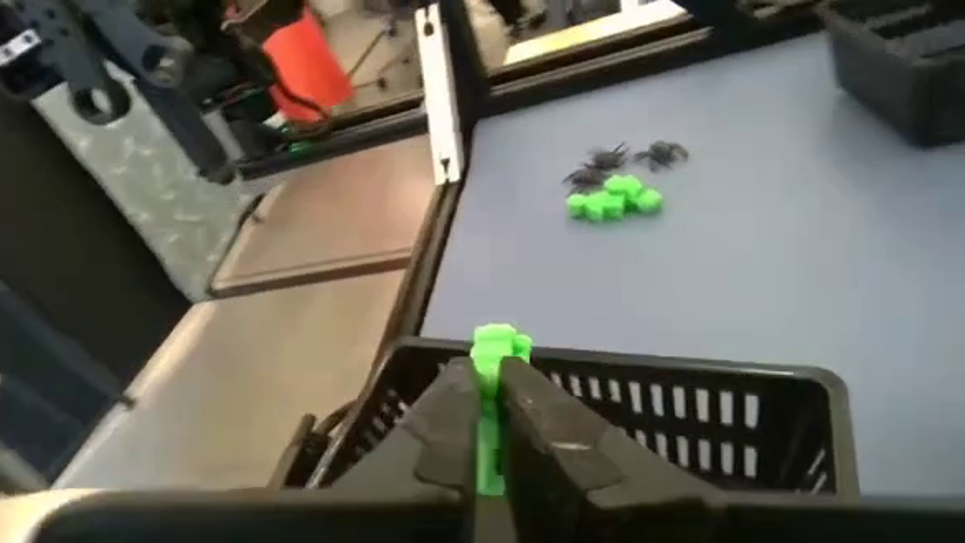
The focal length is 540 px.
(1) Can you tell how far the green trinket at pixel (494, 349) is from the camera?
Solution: approx. 0.108m
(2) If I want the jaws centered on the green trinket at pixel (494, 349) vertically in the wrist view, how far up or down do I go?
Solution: up 0.008m
